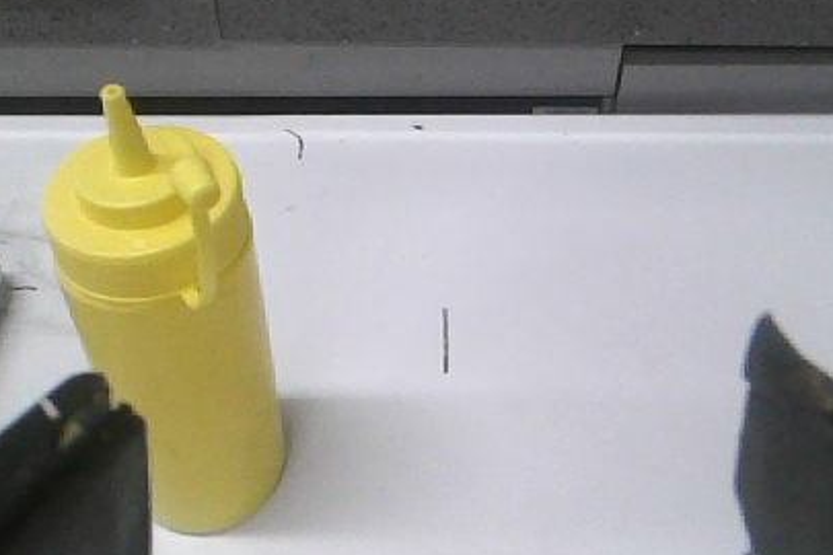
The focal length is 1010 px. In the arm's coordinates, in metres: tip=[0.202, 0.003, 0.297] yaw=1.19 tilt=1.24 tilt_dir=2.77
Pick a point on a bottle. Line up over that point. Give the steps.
Bottle: pixel (149, 225)
Spot straight below the gripper: below the image
Gap right in the image ≈ -0.086 m
Gap up in the image ≈ 0.147 m
Image right, in the arm's axes = (cos(yaw), sin(yaw)) = (cos(1.19), sin(1.19)) = (0.372, 0.928)
Image up, in the arm's axes = (-sin(yaw), cos(yaw)) = (-0.928, 0.372)
Move = gap right * image right + gap up * image up = -0.086 * (0.372, 0.928) + 0.147 * (-0.928, 0.372) = (-0.168, -0.025) m
Target = tip + move = (0.202, 0.003) + (-0.168, -0.025) = (0.034, -0.022) m
Distance to move = sqrt((-0.168)^2 + (-0.025)^2) = 0.170 m
Lined up to begin with (within 0.02 m)? 0.170 >= 0.02, so no
